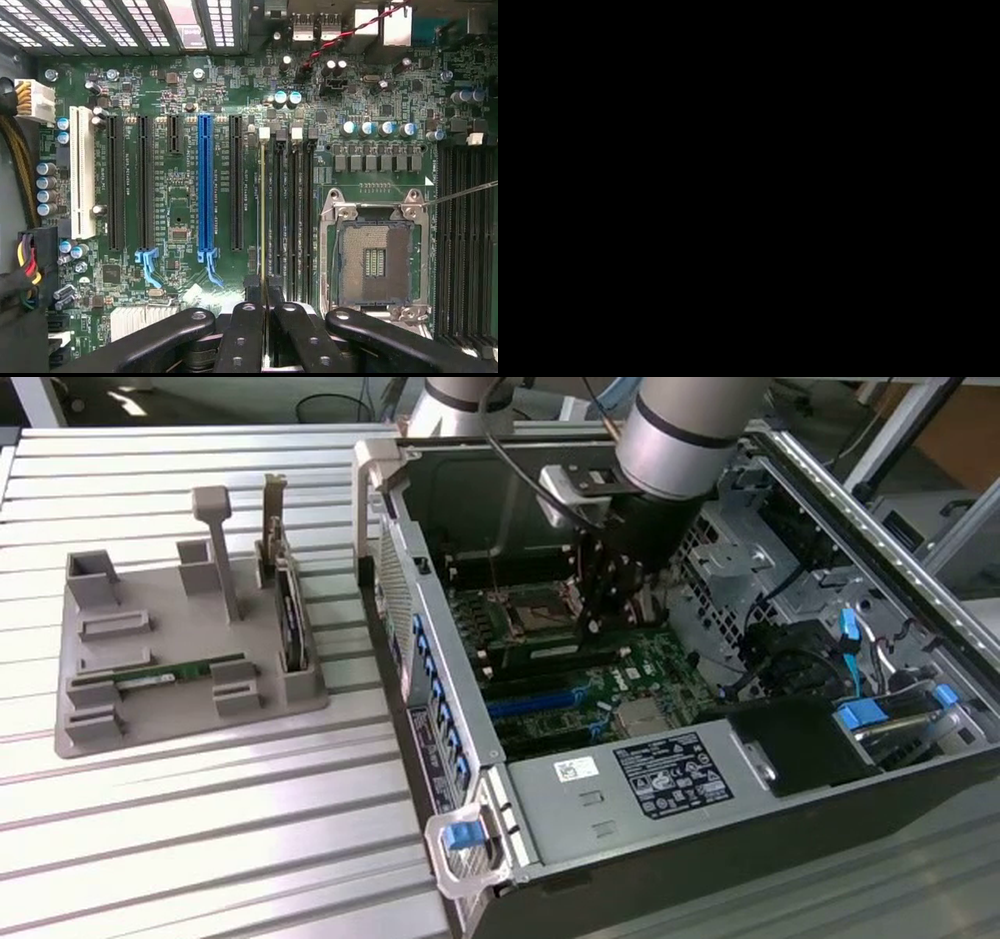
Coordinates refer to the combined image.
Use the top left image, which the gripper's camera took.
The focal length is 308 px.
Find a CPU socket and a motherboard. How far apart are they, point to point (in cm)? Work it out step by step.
CPU socket: pixel (373, 259), depth ≈ 21.3 cm
Motherboard: pixel (187, 193), depth ≈ 21.2 cm
Difference across the image ≈ 13.7 cm
Depth difference = 21.3 - 21.2 = 0.1 cm
Distance = √(difference across the image² + depth difference²) = √(13.7² + 0.1²) = 13.7 cm
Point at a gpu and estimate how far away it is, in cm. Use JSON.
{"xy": [262, 210], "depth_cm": 20.7}
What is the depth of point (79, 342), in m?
0.21
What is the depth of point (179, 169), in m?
0.21
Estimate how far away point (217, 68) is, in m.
0.21
